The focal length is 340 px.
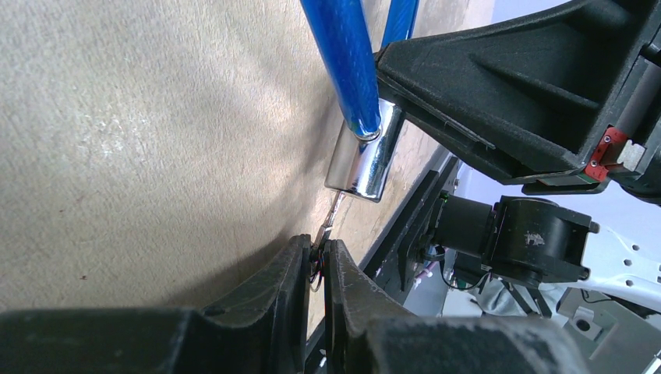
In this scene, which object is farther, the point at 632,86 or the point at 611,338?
the point at 611,338

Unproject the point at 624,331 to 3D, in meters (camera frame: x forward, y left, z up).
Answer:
(0.675, -0.588, -0.290)

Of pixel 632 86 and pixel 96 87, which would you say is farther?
pixel 632 86

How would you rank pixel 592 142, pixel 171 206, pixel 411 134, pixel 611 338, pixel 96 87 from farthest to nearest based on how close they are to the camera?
pixel 611 338 > pixel 411 134 > pixel 592 142 > pixel 171 206 > pixel 96 87

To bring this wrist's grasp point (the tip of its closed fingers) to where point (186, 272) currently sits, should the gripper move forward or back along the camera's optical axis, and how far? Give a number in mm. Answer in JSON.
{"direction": "back", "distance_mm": 41}

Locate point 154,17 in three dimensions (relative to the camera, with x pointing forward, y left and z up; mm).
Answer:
(78, 42, 40)

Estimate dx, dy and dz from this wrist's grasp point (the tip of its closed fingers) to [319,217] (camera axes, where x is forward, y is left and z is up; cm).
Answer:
(3.0, 0.1, 0.9)

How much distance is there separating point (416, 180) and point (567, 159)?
8.71 inches

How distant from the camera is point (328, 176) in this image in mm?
137

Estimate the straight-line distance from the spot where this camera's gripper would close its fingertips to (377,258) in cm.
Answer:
15.1

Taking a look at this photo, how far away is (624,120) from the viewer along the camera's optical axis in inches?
4.75

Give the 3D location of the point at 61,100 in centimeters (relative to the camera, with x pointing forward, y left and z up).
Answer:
(6.7, 5.5, 1.8)

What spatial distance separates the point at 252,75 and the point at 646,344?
86.4 centimetres

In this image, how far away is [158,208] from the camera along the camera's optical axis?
9.2cm

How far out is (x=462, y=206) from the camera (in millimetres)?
385

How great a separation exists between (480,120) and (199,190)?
10.3 cm

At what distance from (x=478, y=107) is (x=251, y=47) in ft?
0.28

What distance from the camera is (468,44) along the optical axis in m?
0.13

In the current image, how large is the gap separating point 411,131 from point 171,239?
21.9 centimetres

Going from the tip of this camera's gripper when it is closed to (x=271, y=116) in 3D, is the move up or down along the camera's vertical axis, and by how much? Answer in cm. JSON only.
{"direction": "up", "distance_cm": 5.1}

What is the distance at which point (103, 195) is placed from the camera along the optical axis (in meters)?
0.08

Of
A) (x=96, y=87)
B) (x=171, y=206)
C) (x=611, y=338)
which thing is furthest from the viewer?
(x=611, y=338)

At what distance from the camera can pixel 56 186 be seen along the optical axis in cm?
7.0

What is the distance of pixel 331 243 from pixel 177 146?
6.6cm

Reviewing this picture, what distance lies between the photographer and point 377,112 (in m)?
0.11

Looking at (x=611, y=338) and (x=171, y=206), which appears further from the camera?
(x=611, y=338)

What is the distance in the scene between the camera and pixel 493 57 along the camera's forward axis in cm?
13.2
